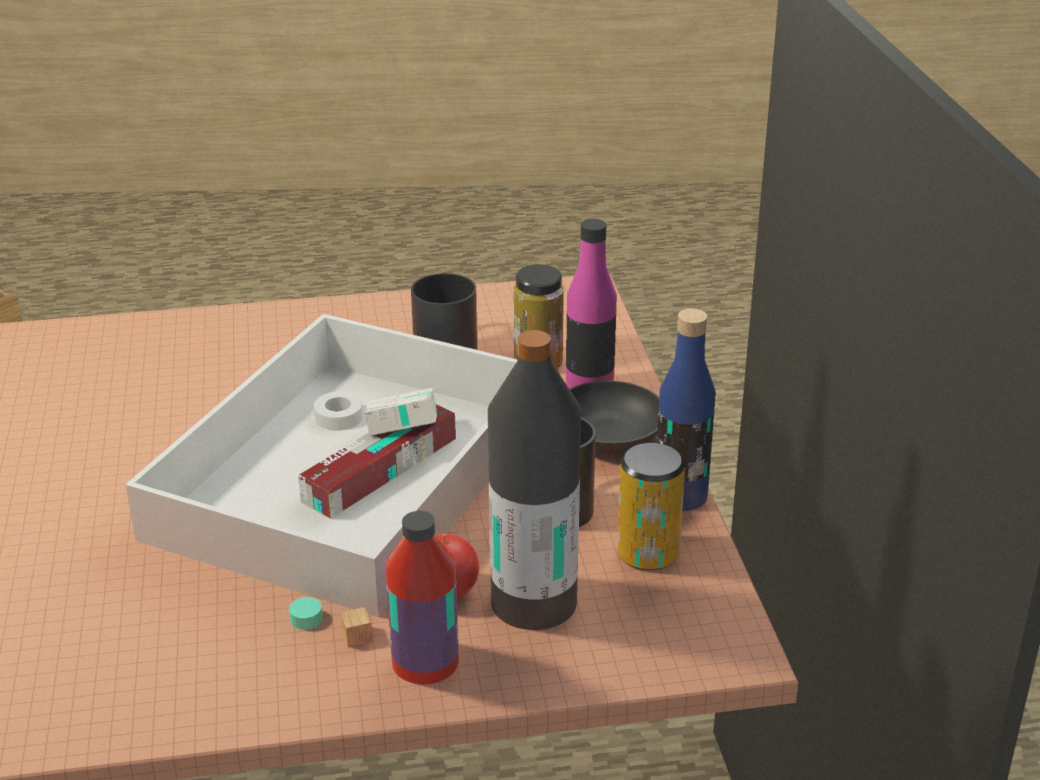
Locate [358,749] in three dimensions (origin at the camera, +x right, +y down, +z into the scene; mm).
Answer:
(-149, 332, 1390)

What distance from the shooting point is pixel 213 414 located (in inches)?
66.89

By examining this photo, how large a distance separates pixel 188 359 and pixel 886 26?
3.06 m

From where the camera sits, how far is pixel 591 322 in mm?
1785

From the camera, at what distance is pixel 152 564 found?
5.218ft

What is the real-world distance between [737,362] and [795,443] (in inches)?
66.70

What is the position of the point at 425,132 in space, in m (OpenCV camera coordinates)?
(-0.284, -0.778, 4.545)

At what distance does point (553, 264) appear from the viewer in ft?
13.79

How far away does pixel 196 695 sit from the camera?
4.674 feet

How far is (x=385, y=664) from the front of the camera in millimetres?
1460

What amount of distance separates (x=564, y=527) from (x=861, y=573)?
0.57 m

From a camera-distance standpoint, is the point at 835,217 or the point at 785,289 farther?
the point at 785,289

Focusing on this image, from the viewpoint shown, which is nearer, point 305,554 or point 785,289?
point 305,554

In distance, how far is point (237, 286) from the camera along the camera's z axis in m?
4.11

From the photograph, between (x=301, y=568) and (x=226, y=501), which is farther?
(x=226, y=501)

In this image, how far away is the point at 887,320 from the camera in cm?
170.5

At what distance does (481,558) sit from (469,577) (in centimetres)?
8.6
